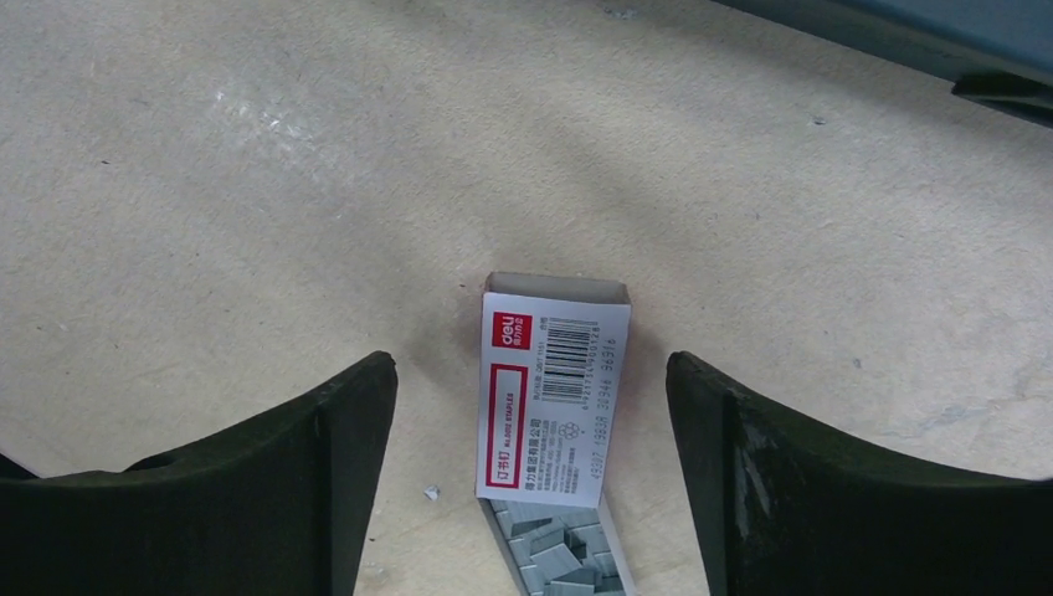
For my lab report, what is the width of the red-and-white box? A rough figure will do. Reply in plain English.
The width of the red-and-white box is 4 cm.
